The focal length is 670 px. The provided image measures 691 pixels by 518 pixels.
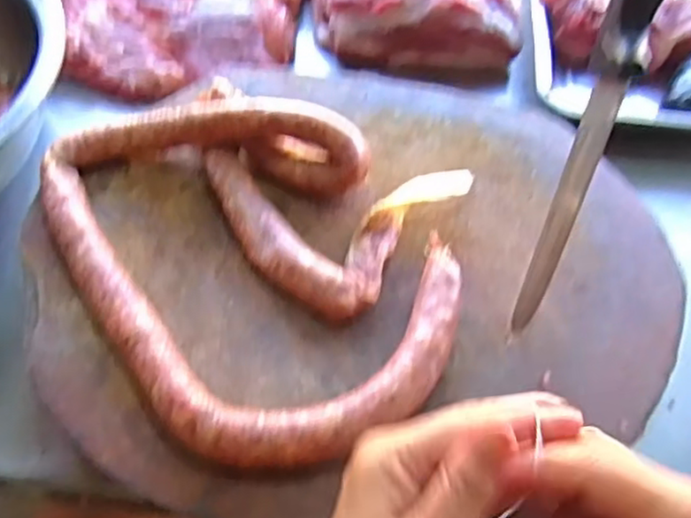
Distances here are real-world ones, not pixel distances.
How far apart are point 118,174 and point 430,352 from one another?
0.915ft

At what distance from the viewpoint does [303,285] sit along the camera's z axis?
0.450 m

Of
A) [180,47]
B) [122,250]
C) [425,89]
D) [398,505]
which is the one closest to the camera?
[398,505]

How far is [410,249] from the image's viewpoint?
19.57 inches

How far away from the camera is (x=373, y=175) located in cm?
53.6

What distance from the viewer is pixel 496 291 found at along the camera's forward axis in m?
0.481

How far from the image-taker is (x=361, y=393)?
1.304 feet

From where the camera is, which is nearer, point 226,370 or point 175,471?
point 175,471

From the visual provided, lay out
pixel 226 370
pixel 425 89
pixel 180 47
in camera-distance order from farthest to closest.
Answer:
pixel 180 47, pixel 425 89, pixel 226 370

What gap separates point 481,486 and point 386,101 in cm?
39.4

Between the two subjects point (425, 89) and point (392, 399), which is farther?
point (425, 89)

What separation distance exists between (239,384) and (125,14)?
0.473 metres

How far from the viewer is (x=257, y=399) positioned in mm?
423

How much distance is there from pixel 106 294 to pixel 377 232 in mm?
189

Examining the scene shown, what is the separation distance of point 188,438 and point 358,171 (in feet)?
0.736

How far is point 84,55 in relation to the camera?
683 millimetres

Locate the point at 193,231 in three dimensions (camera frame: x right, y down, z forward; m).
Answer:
(-0.113, -0.021, 0.496)

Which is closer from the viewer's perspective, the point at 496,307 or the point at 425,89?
the point at 496,307

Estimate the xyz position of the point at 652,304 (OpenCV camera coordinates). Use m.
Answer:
(0.220, 0.032, 0.480)

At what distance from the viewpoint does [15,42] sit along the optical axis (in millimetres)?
625

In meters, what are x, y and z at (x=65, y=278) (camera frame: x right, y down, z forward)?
(-0.193, 0.013, 0.462)

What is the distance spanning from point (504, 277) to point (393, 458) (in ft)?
0.818

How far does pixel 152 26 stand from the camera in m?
0.707
